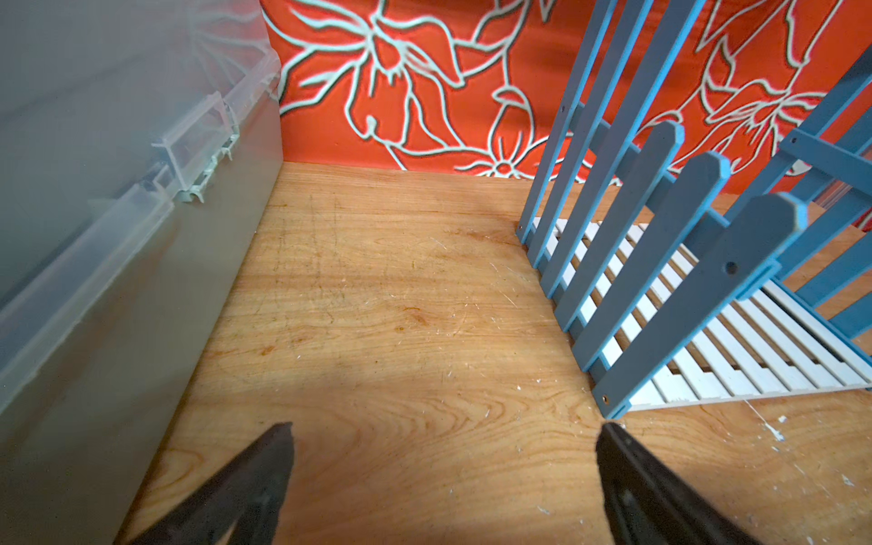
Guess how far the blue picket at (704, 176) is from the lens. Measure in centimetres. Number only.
14.7
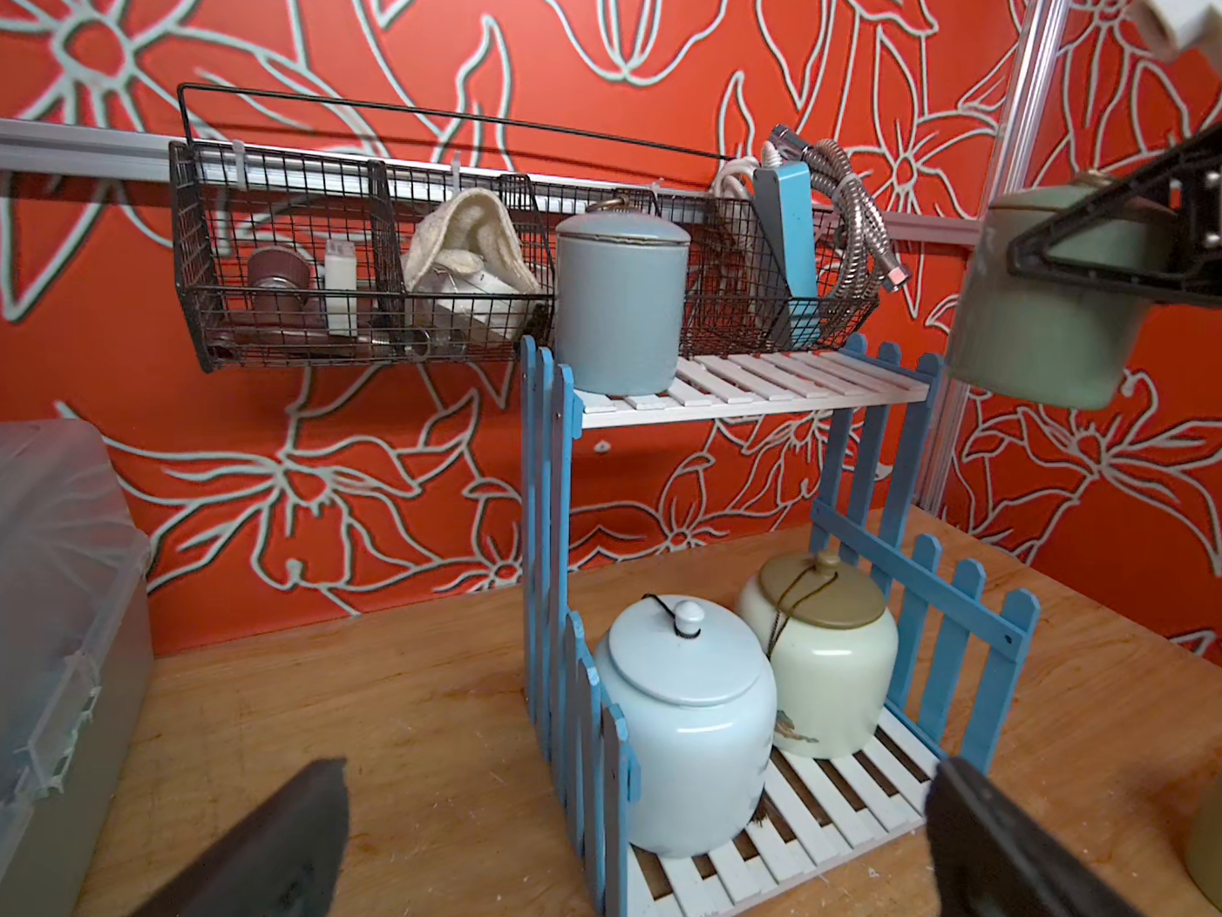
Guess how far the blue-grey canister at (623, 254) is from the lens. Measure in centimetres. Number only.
31.2
